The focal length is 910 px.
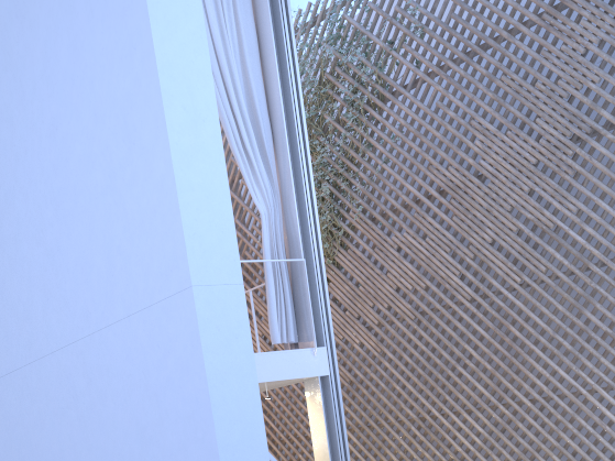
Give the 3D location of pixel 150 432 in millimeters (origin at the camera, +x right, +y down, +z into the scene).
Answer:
(-552, 657, 3211)

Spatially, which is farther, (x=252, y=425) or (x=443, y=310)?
(x=443, y=310)

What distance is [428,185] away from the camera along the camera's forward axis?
7.37m

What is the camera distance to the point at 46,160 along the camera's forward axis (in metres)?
3.77

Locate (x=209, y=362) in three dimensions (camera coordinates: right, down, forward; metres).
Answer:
(-0.30, 0.38, 2.92)

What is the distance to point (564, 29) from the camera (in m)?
6.67

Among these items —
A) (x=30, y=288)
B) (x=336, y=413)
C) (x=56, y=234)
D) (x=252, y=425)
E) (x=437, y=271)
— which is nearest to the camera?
(x=252, y=425)

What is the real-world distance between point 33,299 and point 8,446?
87 centimetres

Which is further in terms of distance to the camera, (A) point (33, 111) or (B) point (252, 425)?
(A) point (33, 111)

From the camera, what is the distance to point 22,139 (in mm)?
3936

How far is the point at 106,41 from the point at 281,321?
2.59 metres

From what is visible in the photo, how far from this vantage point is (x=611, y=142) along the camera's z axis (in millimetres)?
6429

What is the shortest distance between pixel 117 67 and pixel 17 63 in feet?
2.67

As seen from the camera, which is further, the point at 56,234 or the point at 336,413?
the point at 336,413

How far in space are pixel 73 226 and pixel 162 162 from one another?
0.70m

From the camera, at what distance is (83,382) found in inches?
143

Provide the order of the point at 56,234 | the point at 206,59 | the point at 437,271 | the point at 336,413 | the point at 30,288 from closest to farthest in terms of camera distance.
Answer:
the point at 206,59, the point at 56,234, the point at 30,288, the point at 336,413, the point at 437,271

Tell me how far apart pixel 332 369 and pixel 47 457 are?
83.1 inches

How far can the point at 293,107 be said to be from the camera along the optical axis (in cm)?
590

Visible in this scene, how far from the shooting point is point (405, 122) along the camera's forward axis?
24.8ft

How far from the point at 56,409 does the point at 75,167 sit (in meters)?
0.97

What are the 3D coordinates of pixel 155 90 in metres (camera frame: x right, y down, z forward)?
(-0.45, -0.38, 3.10)

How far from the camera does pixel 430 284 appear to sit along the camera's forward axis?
7.28m
